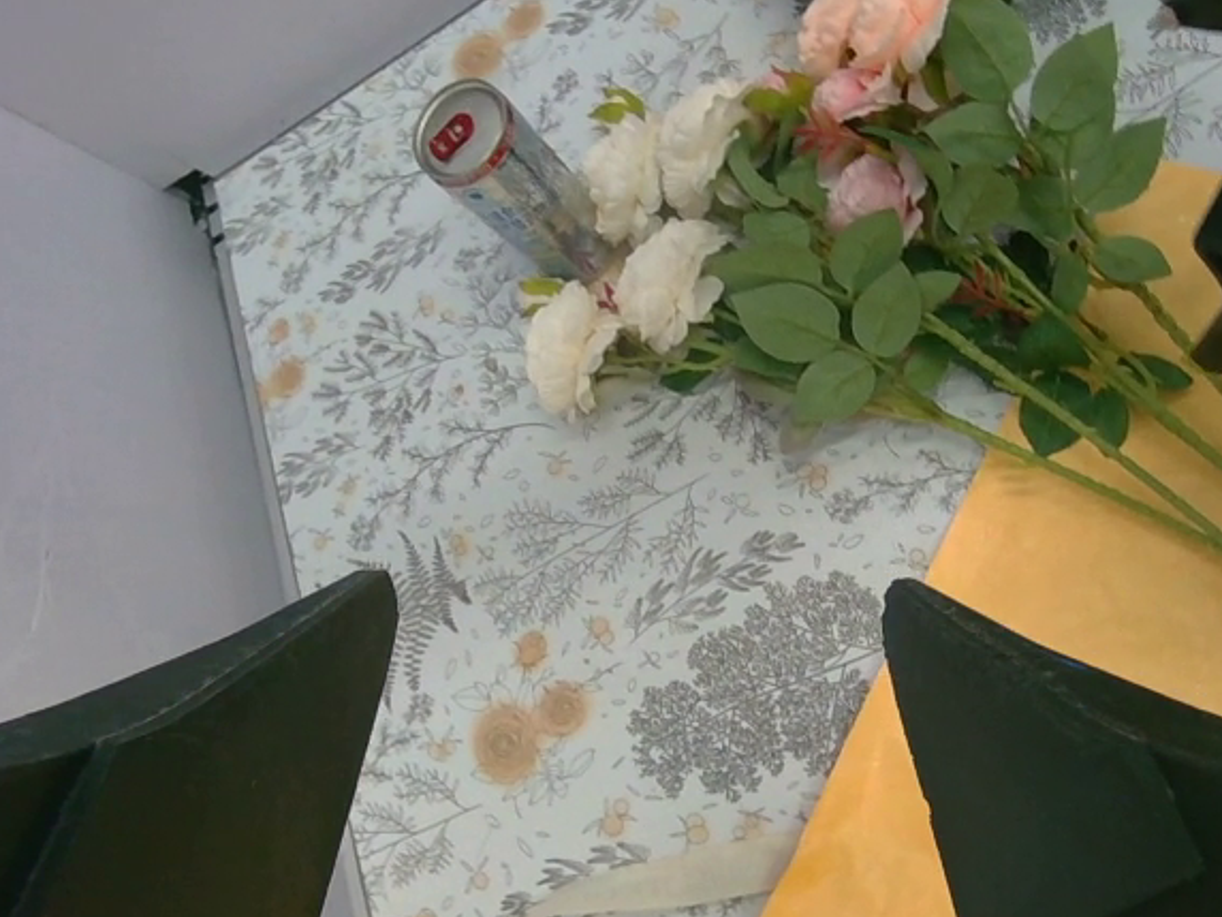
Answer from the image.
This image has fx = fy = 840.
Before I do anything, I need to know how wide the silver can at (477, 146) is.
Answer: 4.8 cm.
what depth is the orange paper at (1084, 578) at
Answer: 38.5 cm.
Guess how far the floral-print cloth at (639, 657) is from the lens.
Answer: 46.1 cm.
